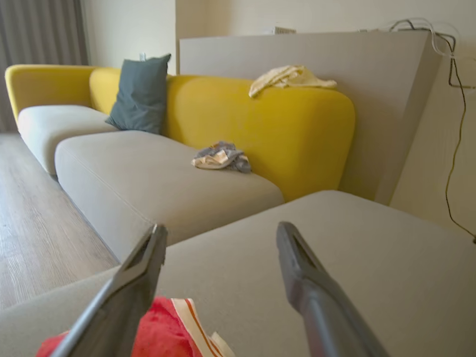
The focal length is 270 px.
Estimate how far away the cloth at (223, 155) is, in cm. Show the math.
Physical span ≈ 18.2 cm
Opposite edges: (197, 153), (247, 158)
Span in pixels = √((247 − 197)² + (158 − 153)²) = 50 px
Distance from the camera = focal length × physical span / span in pixels = 270 × 18.2 / 50 = 98.3 cm
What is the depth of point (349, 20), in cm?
114.8
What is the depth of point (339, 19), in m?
1.177
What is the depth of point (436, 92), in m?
0.951
